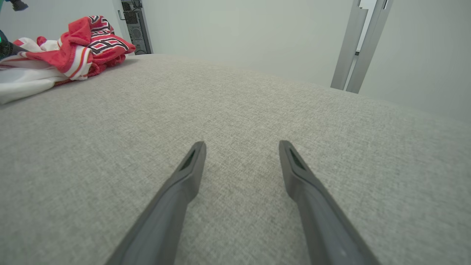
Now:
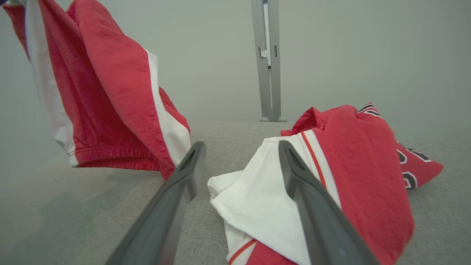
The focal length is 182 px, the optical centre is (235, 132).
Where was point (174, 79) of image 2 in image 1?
[231, 13]
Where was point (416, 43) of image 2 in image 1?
out of view
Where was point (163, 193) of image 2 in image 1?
on the gripper
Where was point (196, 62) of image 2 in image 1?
out of view
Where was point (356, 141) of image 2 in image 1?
out of view
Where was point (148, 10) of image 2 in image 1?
out of view
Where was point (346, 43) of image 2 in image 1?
out of view
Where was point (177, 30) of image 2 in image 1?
out of view
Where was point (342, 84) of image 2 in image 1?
out of view
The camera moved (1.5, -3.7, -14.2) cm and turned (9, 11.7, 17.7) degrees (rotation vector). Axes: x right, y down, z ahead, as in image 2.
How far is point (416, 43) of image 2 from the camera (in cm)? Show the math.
Same point in image 1: out of view, so can't triangulate
Estimated depth ≈ 46.5 cm
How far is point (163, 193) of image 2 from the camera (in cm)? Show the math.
Same point in image 1: it moves with the camera, so can't triangulate
Estimated depth ≈ 7.4 cm
